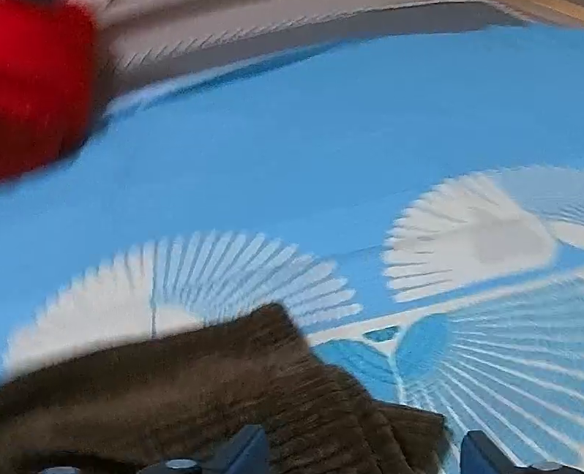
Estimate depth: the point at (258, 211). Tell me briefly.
Maybe 46.5 cm.

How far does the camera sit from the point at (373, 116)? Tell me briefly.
Estimated at 59.1 cm.

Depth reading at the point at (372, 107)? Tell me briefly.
61.6 cm from the camera.

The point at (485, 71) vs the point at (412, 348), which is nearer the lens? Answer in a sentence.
The closer one is the point at (412, 348).

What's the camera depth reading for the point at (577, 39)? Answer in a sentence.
The depth is 71.4 cm.

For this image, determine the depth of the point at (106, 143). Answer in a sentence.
I'd say 70.6 cm.

